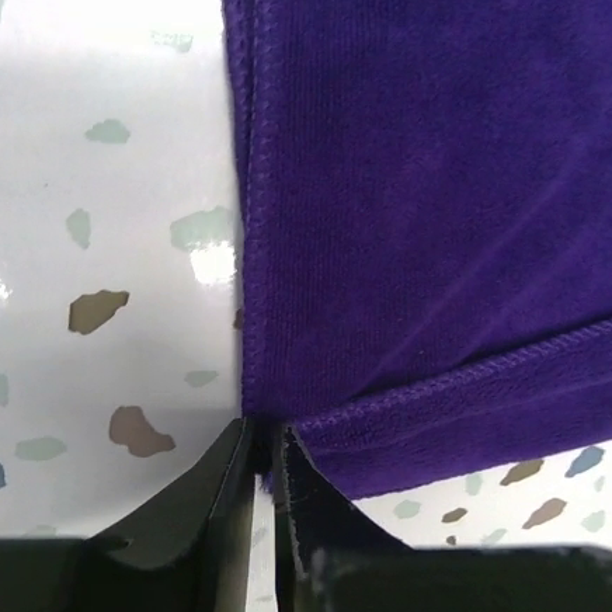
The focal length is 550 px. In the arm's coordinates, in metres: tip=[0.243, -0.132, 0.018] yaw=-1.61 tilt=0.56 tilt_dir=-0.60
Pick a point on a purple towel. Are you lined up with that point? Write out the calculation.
Purple towel: at (487, 183)
Spot straight below the gripper: (256, 421)
Error right in the image ≈ 0.065 m
Error up in the image ≈ 0.064 m
Image right, in the arm's axes = (cos(yaw), sin(yaw)) = (cos(-1.61), sin(-1.61)) = (-0.039, -0.999)
Image up, in the arm's axes = (-sin(yaw), cos(yaw)) = (0.999, -0.039)
Move = error right · image right + error up · image up = 0.065 · (-0.039, -0.999) + 0.064 · (0.999, -0.039) = (0.061, -0.067) m
Goal = tip + move = (0.243, -0.132) + (0.061, -0.067) = (0.304, -0.199) m
Distance to move = √(0.061² + (-0.067)²) = 0.091 m
Lined up (within 0.02 m)? 0.091 ≥ 0.02, so no
